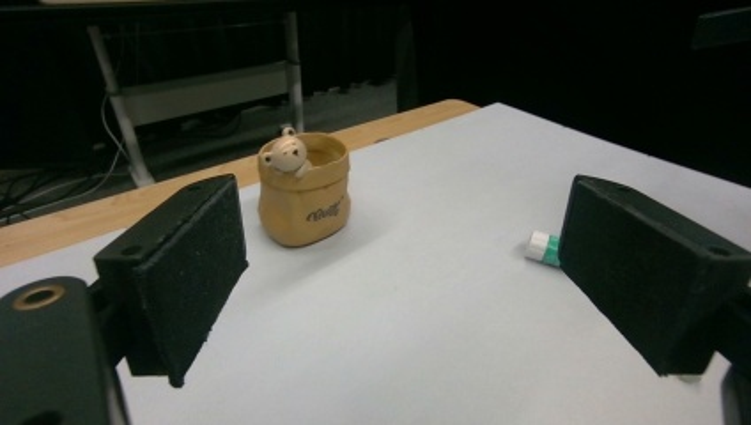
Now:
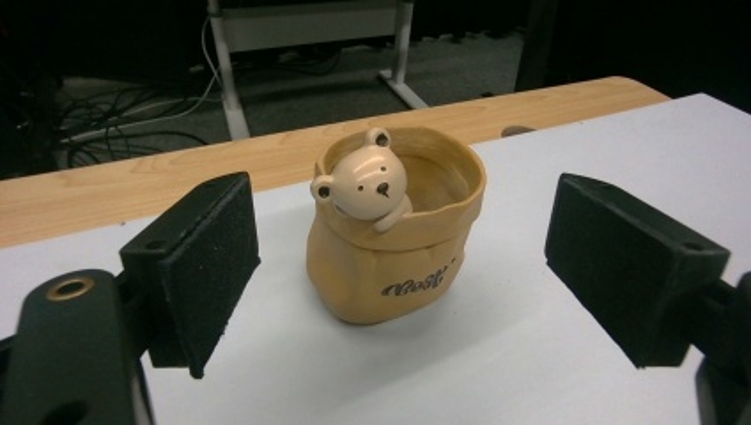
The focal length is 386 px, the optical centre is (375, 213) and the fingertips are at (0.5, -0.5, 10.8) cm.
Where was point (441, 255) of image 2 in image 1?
[334, 192]
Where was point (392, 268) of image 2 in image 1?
[309, 201]
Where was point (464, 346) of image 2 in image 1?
[361, 246]
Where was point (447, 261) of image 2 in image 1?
[338, 197]
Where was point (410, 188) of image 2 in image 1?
[309, 158]
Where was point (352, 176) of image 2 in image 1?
[280, 150]
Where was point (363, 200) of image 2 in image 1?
[287, 159]
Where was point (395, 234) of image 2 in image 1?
[306, 179]
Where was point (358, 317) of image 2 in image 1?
[295, 241]
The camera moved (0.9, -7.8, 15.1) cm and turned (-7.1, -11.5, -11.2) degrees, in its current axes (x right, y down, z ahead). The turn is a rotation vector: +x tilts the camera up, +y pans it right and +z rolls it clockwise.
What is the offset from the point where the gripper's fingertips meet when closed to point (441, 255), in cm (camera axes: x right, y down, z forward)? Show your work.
Match in image 1: (334, 192)
Lens distortion: small
With the camera's turn undone = (334, 192) rotated by (7.1, 11.5, 11.2) degrees = (421, 144)
Parallax in y = 144 - 255 = -111 px
Pixels from centre = 144 - 213 = -69 px
Depth = (focal length * move down - pixels from centre * move ahead) / parallax = (386 * (-7.8) - (-69) * 15.1) / (-111) = (-3010.8 - (-1041.9)) / (-111) = -1968.9 / (-111) = 17.7 cm
Right of the camera = (x - centre x) * depth / focal length = (441 - 375) * 17.7 / 386 = 3.0 cm
Down from the camera = (y - centre y) * depth / focal length = (255 - 213) * 17.7 / 386 = 1.9 cm
Offset = (right, down, depth) - fingertips = (3.0, 1.9, 17.7) - (0.5, -0.5, 10.8) = (2.5, 2.4, 6.9) cm
Is that point where the fingertips would close? no
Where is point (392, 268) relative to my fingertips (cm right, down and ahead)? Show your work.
Match in image 1: (309, 201)
Lens distortion: small
With the camera's turn undone = (309, 201) rotated by (7.1, 11.5, 11.2) degrees = (395, 148)
Parallax in y = 148 - 268 = -120 px
Pixels from centre = 148 - 213 = -65 px
Depth = (focal length * move down - pixels from centre * move ahead) / parallax = (386 * (-7.8) - (-65) * 15.1) / (-120) = (-3010.8 - (-981.5)) / (-120) = -2029.3 / (-120) = 16.9 cm
Right of the camera = (x - centre x) * depth / focal length = (392 - 375) * 16.9 / 386 = 0.7 cm
Down from the camera = (y - centre y) * depth / focal length = (268 - 213) * 16.9 / 386 = 2.4 cm
Offset = (right, down, depth) - fingertips = (0.7, 2.4, 16.9) - (0.5, -0.5, 10.8) = (0.2, 2.9, 6.1) cm
Is that point where the fingertips would close? no
